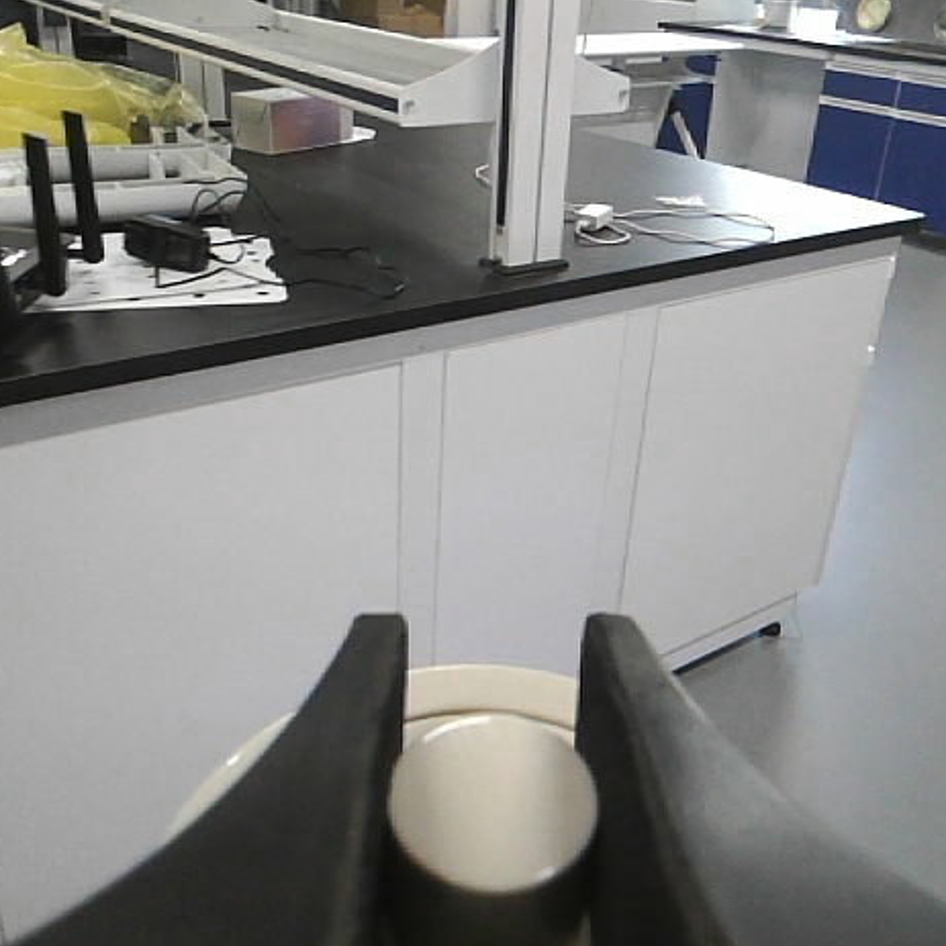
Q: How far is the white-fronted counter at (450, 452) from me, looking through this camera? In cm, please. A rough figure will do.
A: Maybe 123 centimeters.
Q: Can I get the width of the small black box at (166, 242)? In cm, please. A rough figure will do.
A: Best guess: 6 centimeters.
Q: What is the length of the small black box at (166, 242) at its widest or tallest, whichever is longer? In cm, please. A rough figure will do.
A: It comes to about 10 centimeters.
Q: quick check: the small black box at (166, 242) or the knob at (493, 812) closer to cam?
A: The knob, by the look of it.
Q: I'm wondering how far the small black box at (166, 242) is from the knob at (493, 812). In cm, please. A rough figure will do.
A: It comes to 113 centimeters.
